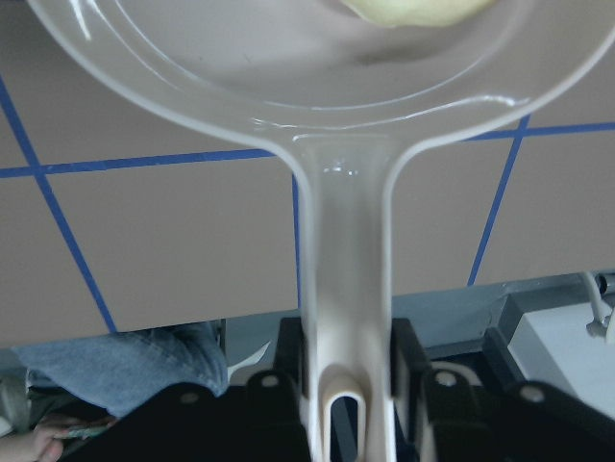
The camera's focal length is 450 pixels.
Is the beige dustpan at <288, 59> nearer the camera than the surface at <303, 205>, or is it the reverse?

The surface at <303, 205>

Is the surface at <57, 121> nearer the camera than the surface at <212, 351>, or is it the reverse?

The surface at <57, 121>

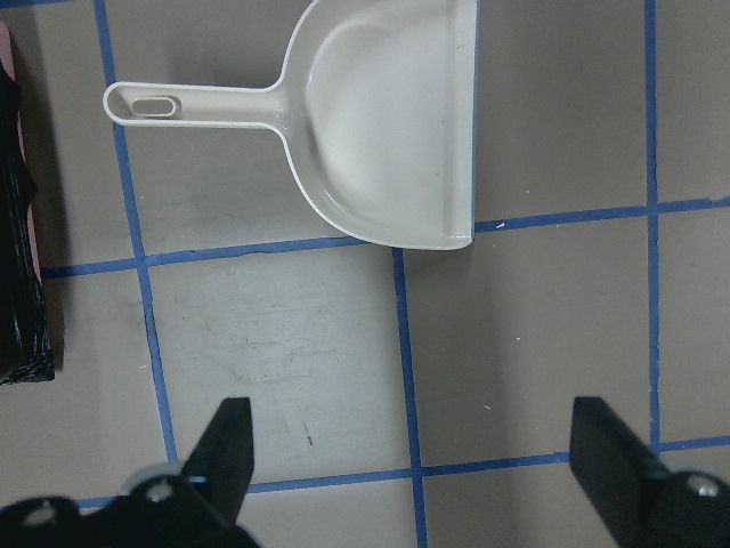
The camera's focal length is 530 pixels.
Is the surface at <618, 347> nearer the camera than the surface at <218, 494>, or is it the reverse?

The surface at <218, 494>

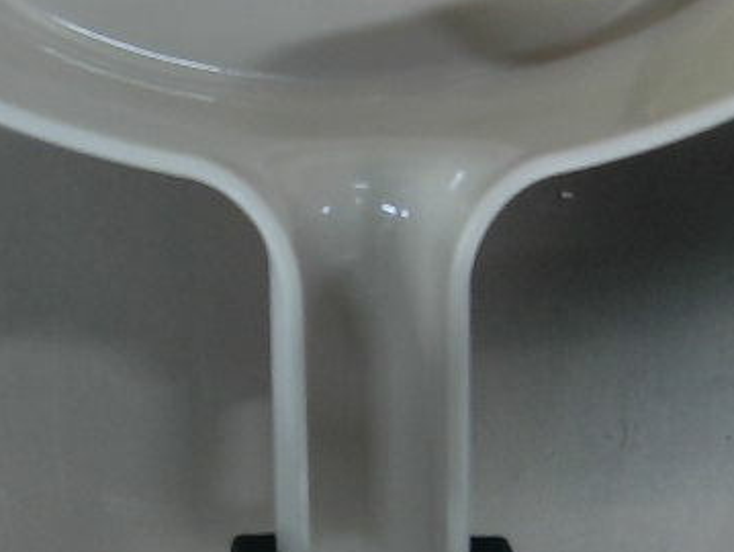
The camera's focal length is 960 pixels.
Is the dustpan handle at <371, 475> nearer the camera than the surface at <653, 534>, or is it the reverse?

The dustpan handle at <371, 475>

